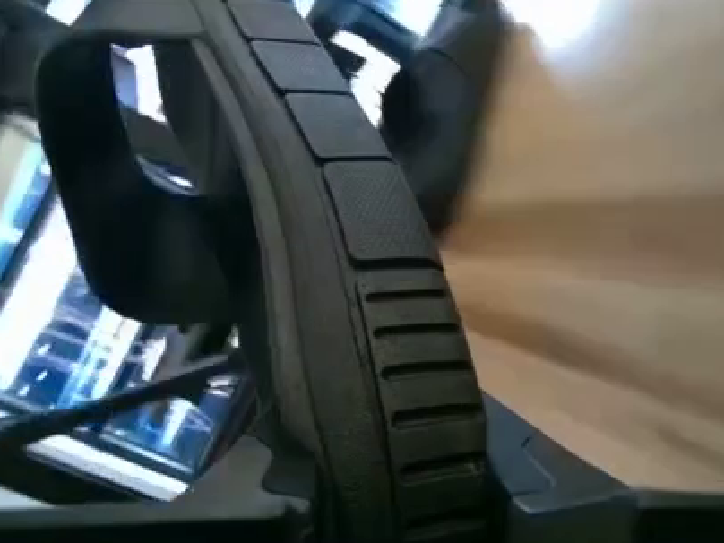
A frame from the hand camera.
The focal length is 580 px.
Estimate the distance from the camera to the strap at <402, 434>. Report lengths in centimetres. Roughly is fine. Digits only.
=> 7
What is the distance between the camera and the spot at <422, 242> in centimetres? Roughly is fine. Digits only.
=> 8
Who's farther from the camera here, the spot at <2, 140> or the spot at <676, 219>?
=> spot at <2, 140>
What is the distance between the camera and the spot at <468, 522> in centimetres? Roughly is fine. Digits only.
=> 7
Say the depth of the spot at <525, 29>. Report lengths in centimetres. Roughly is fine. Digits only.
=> 48
